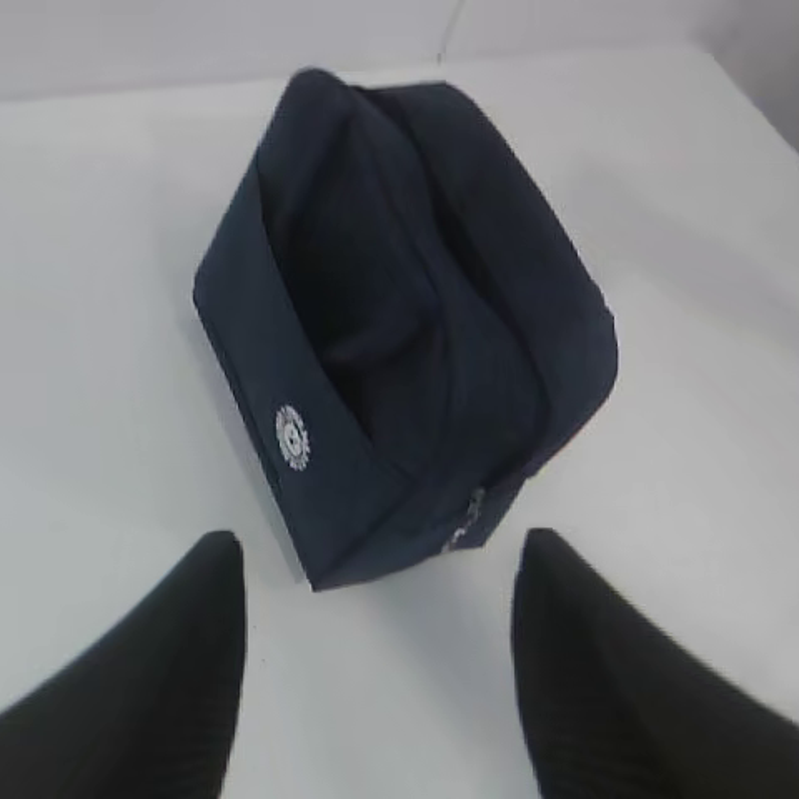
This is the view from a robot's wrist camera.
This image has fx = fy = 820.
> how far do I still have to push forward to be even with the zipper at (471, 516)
Still 27.1 centimetres.
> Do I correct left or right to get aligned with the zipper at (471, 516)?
Pretty sure it's right.
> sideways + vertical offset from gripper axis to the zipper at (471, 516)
Move the gripper 5.2 centimetres right and 15.0 centimetres down.
